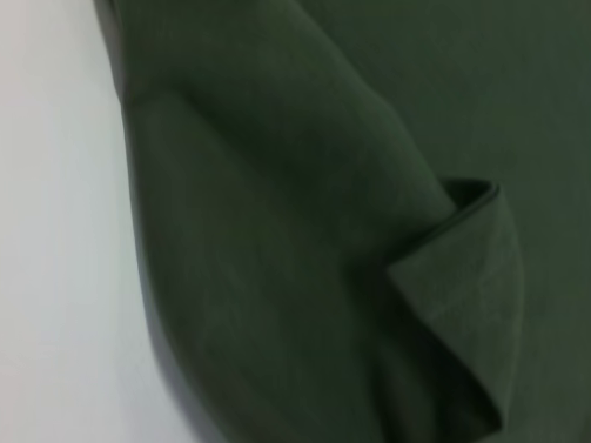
sensor-to-point x=232, y=95 distance:
20.3cm
measured depth of point x=127, y=105:
20.4cm
distance camera to point x=368, y=390:
21.7cm
point x=62, y=93 distance from viewpoint:
19.5cm
camera depth of point x=382, y=172:
21.4cm
line length point x=368, y=390 to point x=62, y=93:
12.4cm
point x=391, y=413 distance from lens:
21.8cm
